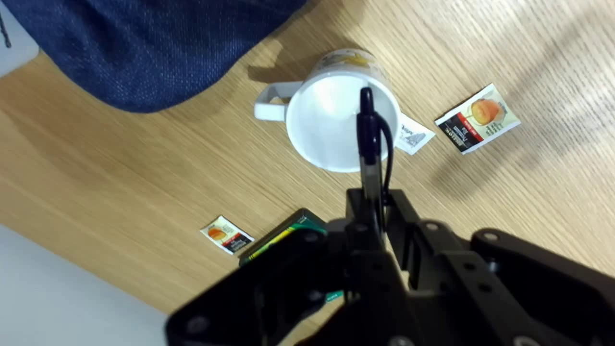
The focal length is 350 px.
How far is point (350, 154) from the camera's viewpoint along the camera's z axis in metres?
0.319

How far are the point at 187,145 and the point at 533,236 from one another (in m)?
0.453

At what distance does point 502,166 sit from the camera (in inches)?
15.62

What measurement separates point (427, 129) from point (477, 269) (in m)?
0.302

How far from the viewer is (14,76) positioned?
0.412 m

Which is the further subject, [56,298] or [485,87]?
[56,298]

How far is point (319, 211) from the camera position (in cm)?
47.3

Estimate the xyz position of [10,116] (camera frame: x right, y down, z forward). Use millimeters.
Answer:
(-381, -73, 449)

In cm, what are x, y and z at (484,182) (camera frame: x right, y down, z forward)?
(20.4, 1.0, 41.3)

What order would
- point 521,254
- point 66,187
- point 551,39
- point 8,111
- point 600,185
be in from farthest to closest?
1. point 66,187
2. point 8,111
3. point 600,185
4. point 551,39
5. point 521,254

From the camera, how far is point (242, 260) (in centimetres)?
53.4

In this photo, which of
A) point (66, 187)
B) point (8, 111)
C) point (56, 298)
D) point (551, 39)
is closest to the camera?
point (551, 39)

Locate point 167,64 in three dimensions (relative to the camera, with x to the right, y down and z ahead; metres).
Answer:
(-0.129, -0.099, 0.320)

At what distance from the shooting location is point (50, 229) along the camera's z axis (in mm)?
578

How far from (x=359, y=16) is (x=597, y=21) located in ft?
0.642

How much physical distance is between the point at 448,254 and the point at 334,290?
1.69 inches

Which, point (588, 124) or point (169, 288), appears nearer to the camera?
point (588, 124)

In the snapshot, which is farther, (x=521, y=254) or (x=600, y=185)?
(x=600, y=185)

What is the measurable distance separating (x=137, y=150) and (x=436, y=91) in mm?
364

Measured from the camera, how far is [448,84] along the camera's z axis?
343 millimetres

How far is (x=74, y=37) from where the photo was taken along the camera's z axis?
0.977 ft

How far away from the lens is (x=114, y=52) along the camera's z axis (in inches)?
12.11

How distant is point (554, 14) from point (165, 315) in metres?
0.755
